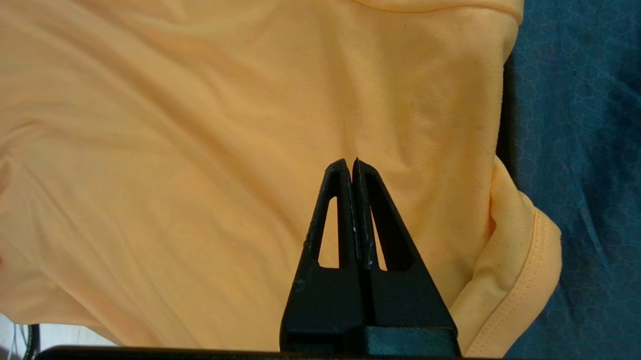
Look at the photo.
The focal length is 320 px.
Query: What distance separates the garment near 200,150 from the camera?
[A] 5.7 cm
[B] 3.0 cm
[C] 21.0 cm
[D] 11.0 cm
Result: [C] 21.0 cm
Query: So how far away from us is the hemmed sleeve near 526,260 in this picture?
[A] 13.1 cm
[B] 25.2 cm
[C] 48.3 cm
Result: [A] 13.1 cm
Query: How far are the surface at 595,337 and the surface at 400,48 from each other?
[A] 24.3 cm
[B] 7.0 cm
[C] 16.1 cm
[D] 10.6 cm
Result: [C] 16.1 cm
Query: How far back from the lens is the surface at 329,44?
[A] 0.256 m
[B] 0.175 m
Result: [B] 0.175 m
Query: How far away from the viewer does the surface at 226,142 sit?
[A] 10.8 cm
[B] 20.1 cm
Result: [B] 20.1 cm
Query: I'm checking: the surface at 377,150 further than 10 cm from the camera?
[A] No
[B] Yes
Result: [B] Yes
